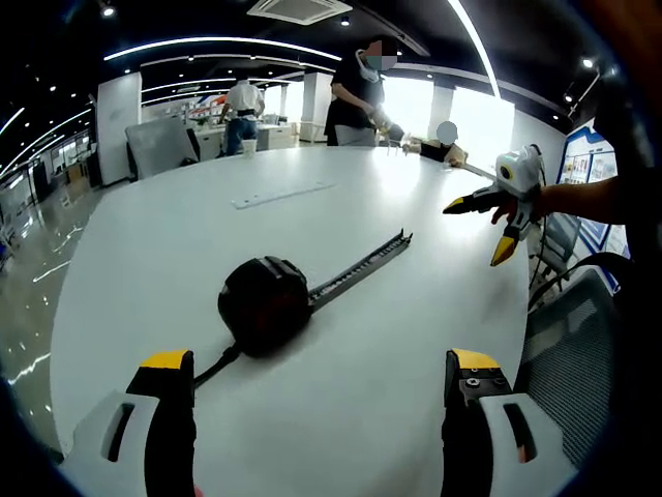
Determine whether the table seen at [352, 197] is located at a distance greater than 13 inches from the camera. Yes
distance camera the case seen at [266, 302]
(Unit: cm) 16.1 centimeters
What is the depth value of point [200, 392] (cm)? 14.8 centimeters
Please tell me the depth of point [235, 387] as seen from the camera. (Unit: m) 0.162 meters
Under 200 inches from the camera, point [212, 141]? Yes
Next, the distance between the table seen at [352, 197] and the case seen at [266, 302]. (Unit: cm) 45.4 centimeters
